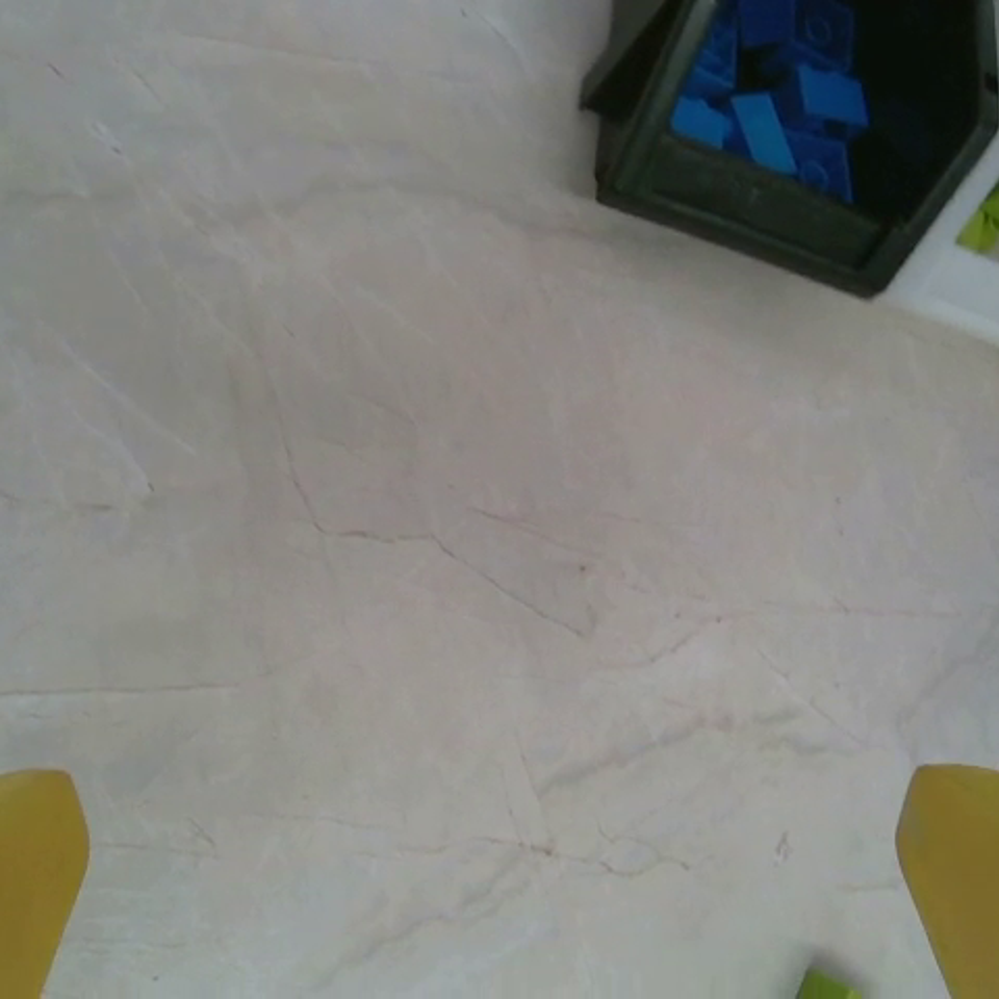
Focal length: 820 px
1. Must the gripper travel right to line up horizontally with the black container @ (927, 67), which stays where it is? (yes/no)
yes
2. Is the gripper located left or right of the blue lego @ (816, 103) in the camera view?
left
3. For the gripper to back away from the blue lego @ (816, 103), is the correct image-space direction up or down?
down
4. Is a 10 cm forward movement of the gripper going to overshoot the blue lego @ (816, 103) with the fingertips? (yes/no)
no
